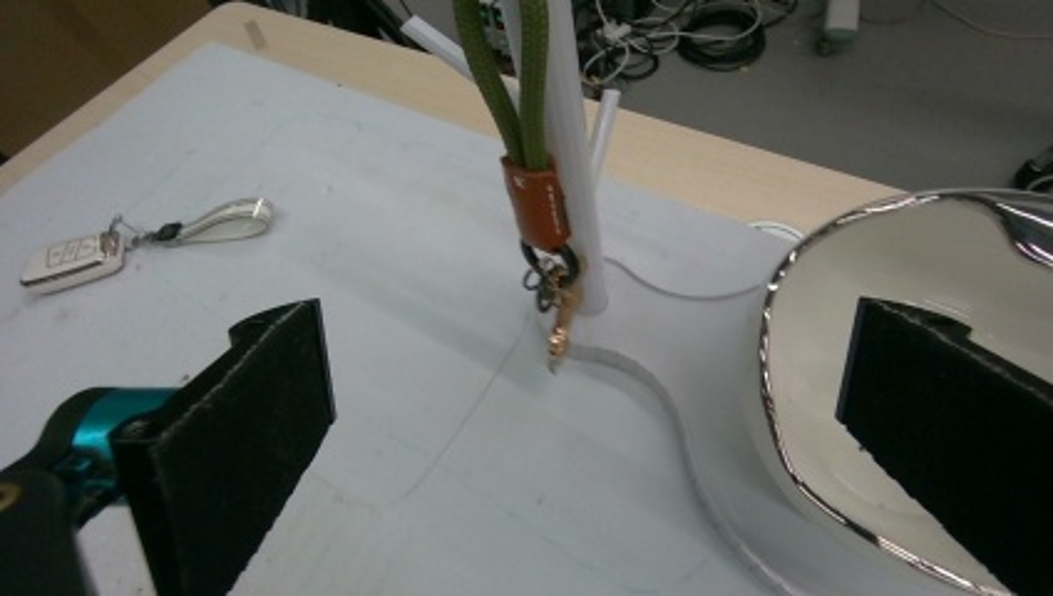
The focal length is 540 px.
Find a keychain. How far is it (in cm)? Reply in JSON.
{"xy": [68, 264], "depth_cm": 36.9}
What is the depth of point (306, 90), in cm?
45.8
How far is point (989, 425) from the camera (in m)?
0.068
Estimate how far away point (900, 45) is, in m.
1.257
